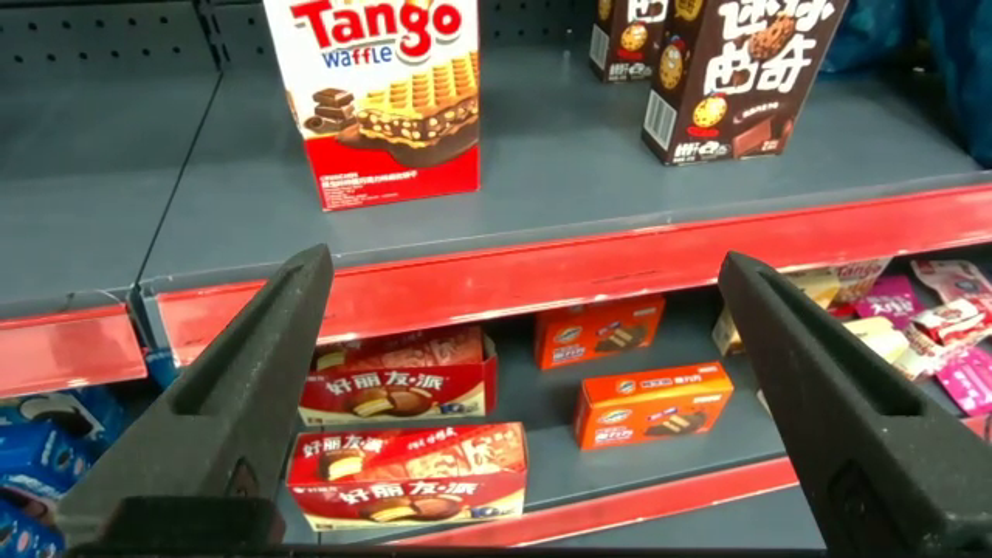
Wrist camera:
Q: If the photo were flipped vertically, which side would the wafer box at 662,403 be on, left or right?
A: right
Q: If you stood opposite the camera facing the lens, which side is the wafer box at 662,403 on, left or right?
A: left
